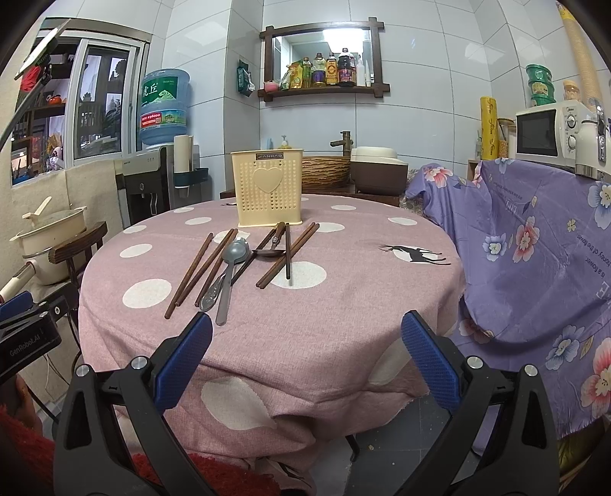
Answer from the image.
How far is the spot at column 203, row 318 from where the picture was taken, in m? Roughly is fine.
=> about 0.10 m
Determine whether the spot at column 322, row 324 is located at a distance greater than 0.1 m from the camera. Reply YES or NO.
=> YES
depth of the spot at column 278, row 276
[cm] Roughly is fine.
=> about 28 cm
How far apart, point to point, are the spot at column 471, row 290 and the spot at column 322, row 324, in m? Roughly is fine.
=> about 0.74 m
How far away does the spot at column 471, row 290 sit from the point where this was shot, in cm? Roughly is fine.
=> about 67 cm
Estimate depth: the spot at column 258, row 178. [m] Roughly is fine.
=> about 0.44 m
